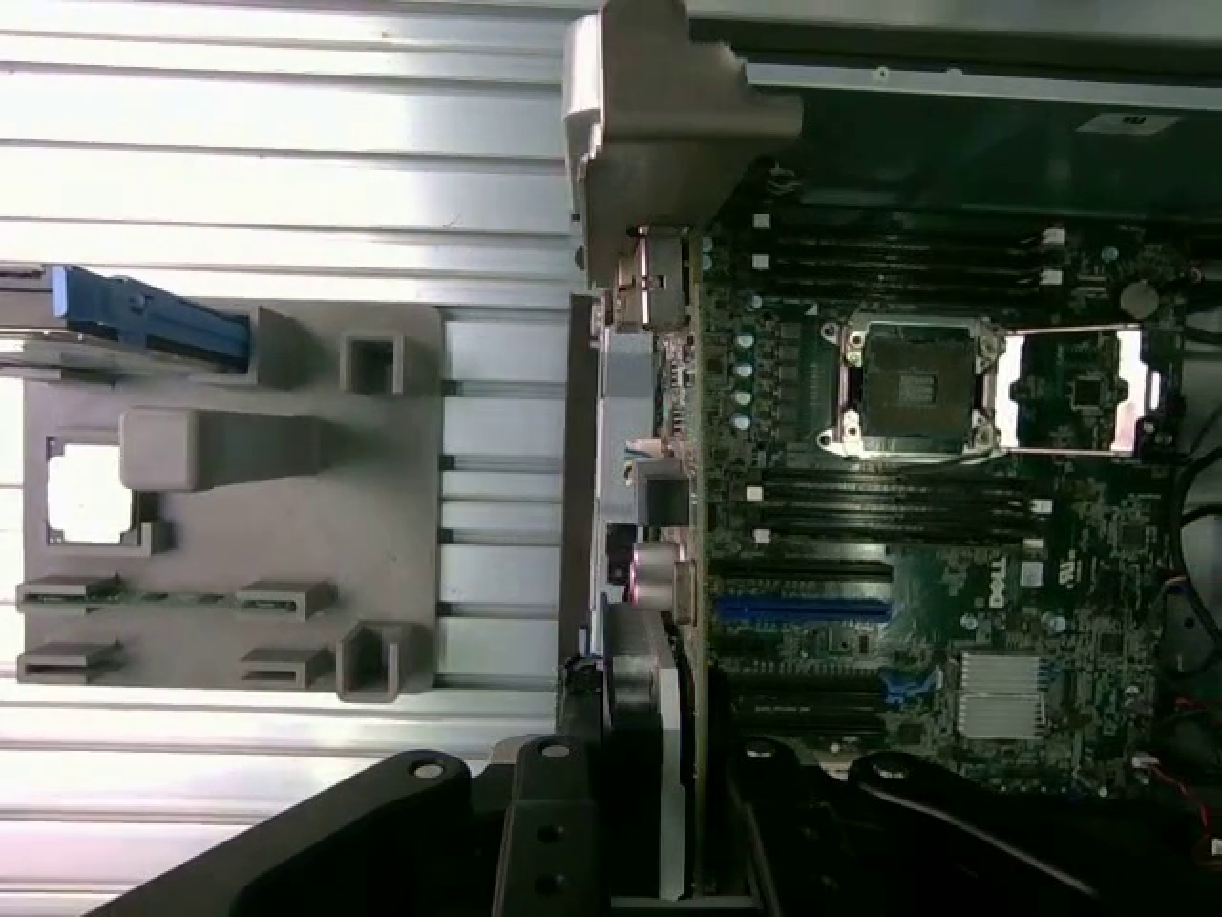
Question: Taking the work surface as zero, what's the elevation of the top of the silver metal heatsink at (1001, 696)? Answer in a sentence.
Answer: It reaches 0.020 m.

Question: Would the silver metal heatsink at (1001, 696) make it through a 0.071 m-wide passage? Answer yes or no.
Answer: Yes

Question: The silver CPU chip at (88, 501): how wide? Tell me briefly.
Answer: Probably around 0.042 m.

